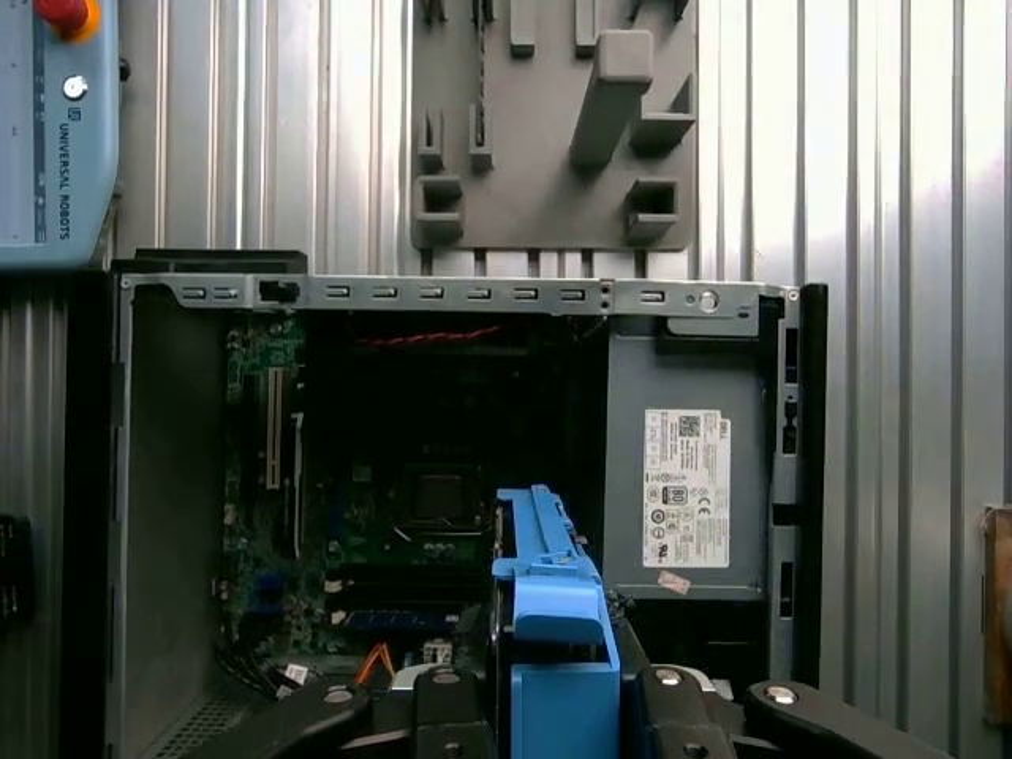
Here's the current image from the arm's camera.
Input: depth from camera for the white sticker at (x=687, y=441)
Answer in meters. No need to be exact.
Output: About 0.31 meters.
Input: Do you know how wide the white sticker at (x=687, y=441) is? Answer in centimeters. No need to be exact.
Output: About 4 centimeters.
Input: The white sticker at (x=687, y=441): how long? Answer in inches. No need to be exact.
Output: About 3 inches.
